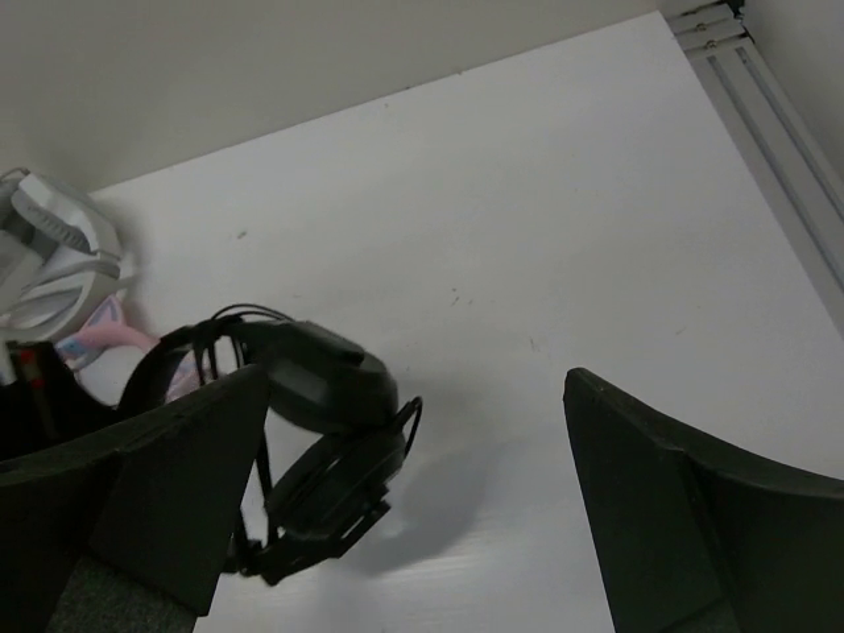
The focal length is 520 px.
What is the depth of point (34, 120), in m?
0.580
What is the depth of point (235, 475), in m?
0.126
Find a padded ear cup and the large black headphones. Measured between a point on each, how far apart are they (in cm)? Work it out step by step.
Padded ear cup: at (338, 478), depth ~ 27.3 cm
Large black headphones: at (332, 388), depth ~ 27.4 cm
Difference across the image ~ 4.8 cm
Depth difference = 27.4 - 27.3 = 0.1 cm
Distance = sqrt(difference across the image**2 + depth difference**2) = sqrt(4.8**2 + 0.1**2) = 4.8 cm
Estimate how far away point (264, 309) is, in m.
0.543
